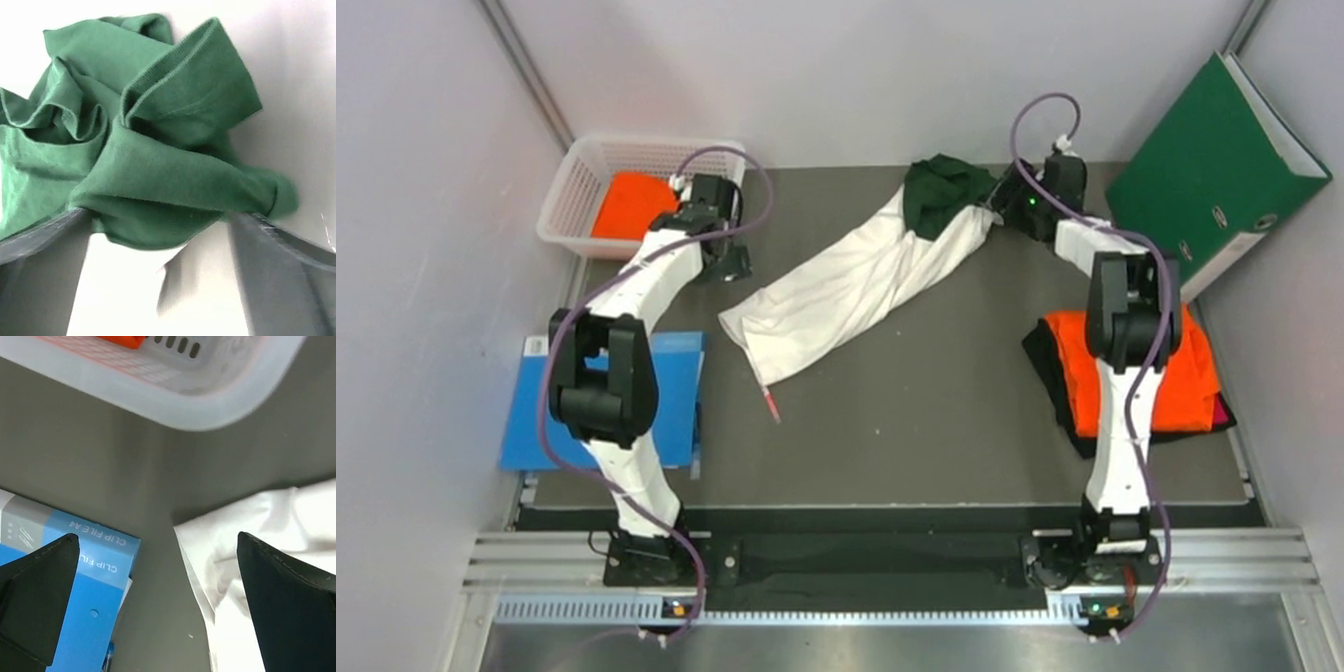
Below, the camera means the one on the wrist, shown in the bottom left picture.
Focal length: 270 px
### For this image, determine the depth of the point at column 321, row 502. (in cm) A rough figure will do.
21 centimetres.

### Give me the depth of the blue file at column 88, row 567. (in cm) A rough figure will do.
24 centimetres.

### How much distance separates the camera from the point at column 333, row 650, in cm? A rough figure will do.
7 centimetres.

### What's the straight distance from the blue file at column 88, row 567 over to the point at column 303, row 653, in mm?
198 millimetres.

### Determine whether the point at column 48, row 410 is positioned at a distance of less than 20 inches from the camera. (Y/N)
Y.

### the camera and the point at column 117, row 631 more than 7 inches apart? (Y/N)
Y.

